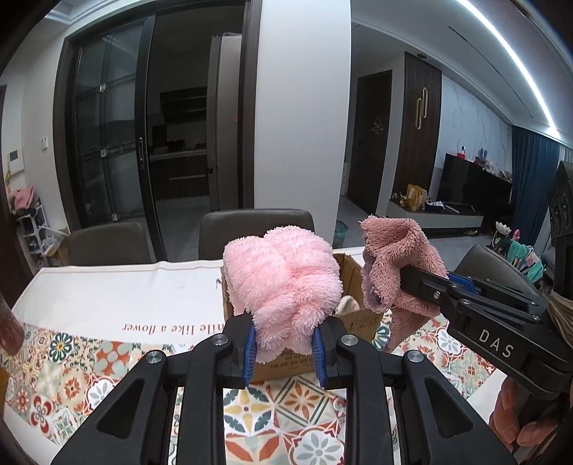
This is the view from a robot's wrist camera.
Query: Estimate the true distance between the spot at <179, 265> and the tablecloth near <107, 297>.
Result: roughly 10 inches
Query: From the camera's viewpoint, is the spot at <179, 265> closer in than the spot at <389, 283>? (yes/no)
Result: no
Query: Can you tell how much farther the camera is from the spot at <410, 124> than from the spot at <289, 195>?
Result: roughly 22 inches
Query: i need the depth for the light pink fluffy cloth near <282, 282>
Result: roughly 4 inches
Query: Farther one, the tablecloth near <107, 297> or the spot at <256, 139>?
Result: the spot at <256, 139>
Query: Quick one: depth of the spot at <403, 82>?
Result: roughly 69 inches
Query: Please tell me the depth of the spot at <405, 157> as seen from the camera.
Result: roughly 86 inches
